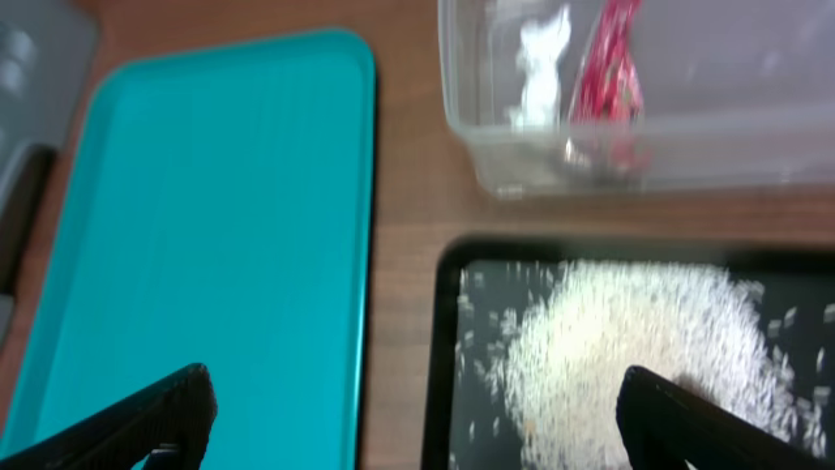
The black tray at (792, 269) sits 287 millimeters from the gripper's fingertips.
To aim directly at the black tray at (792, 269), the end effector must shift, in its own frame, down.
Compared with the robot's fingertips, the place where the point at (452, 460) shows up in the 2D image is lower.
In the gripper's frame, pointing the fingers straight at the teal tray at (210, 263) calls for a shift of 175 millimeters to the left and 101 millimeters down.
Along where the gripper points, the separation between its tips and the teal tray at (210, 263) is 244 millimeters.
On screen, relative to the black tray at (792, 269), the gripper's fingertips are lower.
